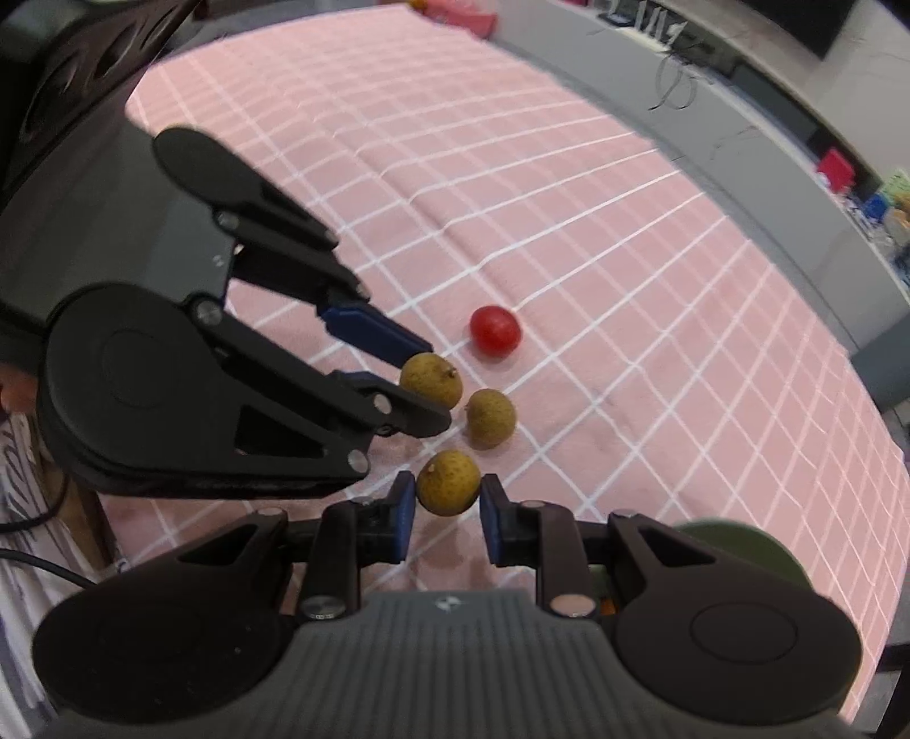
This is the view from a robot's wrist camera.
### If this were one lens of a stereo pair, which would show the smaller disparity between left and right images: the tomato at (494,327) or the small brown fruit at (450,478)?
the tomato

### Would the tomato at (494,327) need a longer hook than the small brown fruit at (450,478) to pull it in to the camera?
yes

### After applying np.flipud to the image, which would appear lower, the tomato at (494,327) or the small brown fruit at (450,478)?
the tomato

